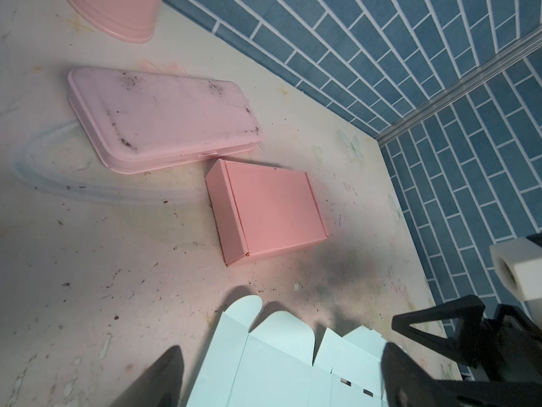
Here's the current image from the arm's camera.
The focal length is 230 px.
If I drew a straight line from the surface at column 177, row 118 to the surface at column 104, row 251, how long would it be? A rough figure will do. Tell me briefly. Around 6 inches.
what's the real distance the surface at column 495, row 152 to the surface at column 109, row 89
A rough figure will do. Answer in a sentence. It comes to 33 inches.
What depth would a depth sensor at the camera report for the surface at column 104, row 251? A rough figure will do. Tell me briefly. Estimated at 8 inches.
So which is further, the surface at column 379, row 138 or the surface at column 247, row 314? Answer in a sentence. The more distant is the surface at column 379, row 138.
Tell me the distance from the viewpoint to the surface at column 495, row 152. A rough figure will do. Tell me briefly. Estimated at 24 inches.
